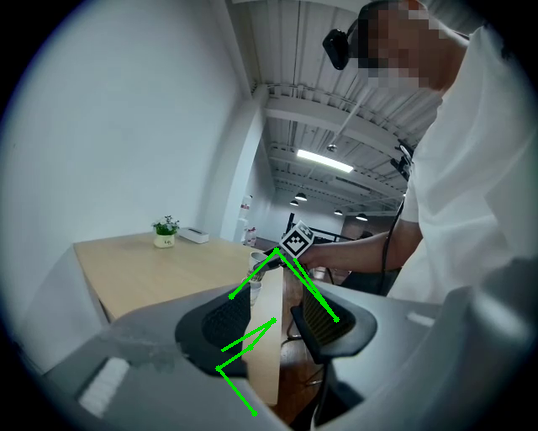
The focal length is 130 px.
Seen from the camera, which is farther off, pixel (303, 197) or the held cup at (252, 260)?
Pixel (303, 197)

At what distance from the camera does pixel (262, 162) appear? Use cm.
318 centimeters

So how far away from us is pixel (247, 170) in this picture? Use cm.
170 centimeters

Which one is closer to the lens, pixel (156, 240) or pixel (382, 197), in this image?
Pixel (156, 240)

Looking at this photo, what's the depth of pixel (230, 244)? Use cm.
103 centimeters

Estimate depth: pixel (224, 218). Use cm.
143 centimeters

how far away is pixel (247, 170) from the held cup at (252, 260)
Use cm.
157 centimeters

